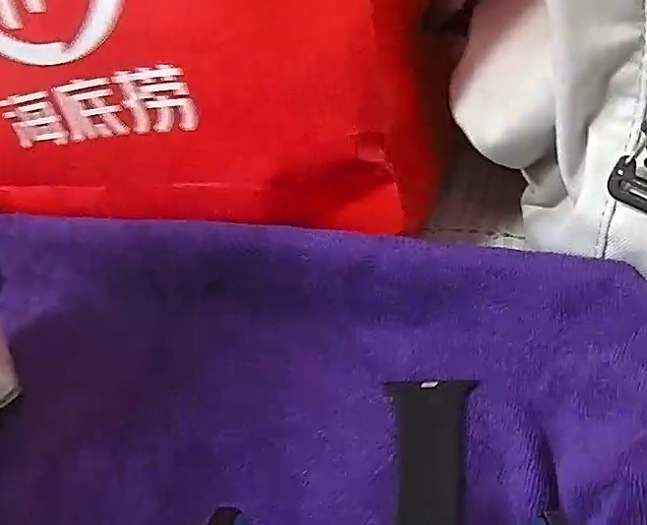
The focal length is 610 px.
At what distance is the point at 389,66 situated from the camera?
0.618 feet

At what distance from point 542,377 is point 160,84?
0.162m

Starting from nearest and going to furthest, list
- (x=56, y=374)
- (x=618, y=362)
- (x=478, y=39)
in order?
(x=618, y=362)
(x=478, y=39)
(x=56, y=374)

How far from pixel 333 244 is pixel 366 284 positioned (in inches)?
0.73

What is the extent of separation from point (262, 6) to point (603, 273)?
0.134 metres

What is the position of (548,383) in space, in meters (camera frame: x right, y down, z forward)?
(0.072, 0.038, 0.183)

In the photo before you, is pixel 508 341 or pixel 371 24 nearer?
pixel 371 24

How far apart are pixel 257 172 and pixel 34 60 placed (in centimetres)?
9.9

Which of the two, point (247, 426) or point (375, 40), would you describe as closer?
point (375, 40)

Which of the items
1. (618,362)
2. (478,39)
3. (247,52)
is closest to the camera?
(618,362)

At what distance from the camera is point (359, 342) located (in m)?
0.219

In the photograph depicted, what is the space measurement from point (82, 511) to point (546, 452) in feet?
0.532

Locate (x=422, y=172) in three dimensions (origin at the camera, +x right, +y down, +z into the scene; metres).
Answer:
(0.038, -0.036, 0.235)

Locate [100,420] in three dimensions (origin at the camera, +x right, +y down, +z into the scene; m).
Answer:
(-0.088, 0.058, 0.220)

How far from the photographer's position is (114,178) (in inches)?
9.50

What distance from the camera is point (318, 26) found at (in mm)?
172

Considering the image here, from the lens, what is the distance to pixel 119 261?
0.253 m

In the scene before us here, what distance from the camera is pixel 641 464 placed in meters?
0.137

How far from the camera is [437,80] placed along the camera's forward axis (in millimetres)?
233

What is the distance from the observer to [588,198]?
0.183 meters

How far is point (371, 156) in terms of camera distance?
205mm

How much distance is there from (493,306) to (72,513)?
0.549 ft
